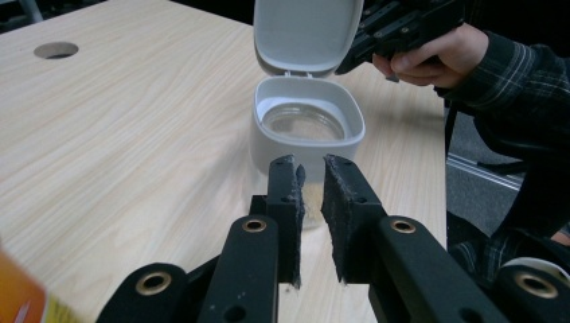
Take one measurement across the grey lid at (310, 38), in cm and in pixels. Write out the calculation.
Actual size: about 7.2 cm
Opposite edges: (254, 38), (352, 38)
Size in the image = 352 - 254 = 98 px
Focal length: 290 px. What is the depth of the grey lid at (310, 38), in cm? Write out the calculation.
Depth = focal length * actual size / size in the image = 290 * 7.2 / 98 = 21.3 cm
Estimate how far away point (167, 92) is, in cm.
36.0
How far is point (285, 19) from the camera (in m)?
0.206
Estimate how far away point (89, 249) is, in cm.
21.4
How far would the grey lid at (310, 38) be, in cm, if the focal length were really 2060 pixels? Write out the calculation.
Depth = focal length * actual size / size in the image = 2060 * 7.2 / 98 = 151.3 cm
